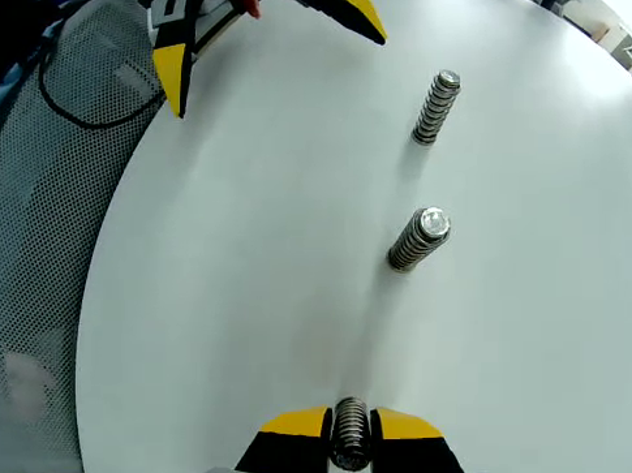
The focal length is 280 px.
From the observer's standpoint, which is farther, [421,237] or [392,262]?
[392,262]

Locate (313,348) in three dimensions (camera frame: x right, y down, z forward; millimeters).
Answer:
(-2, 59, 138)

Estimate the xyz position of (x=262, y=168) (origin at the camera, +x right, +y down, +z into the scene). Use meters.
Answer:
(-0.035, -0.044, 0.174)

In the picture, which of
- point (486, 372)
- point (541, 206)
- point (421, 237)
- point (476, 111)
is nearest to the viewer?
point (421, 237)

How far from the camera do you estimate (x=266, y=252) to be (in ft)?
0.514

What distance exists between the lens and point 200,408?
0.132 metres

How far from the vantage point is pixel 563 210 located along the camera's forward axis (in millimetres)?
150

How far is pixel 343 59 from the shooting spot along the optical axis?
0.205 meters

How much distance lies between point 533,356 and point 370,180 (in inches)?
6.12

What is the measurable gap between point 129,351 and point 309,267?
137 millimetres

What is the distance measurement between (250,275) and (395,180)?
0.103 metres

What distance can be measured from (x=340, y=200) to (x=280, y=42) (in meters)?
0.186

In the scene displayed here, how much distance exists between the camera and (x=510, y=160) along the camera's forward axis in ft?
0.542

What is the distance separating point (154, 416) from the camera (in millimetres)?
131

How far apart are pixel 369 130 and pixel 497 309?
0.142 meters

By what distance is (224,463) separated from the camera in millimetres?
120

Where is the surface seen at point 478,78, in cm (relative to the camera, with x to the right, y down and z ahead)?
(14.3, -15.4, 19.4)

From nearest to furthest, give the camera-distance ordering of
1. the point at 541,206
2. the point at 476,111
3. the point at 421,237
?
the point at 421,237 < the point at 541,206 < the point at 476,111

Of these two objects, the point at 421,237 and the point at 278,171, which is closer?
the point at 421,237

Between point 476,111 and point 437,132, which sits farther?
point 476,111

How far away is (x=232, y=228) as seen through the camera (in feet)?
0.534

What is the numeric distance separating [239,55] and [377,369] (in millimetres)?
284

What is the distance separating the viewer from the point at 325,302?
0.477ft
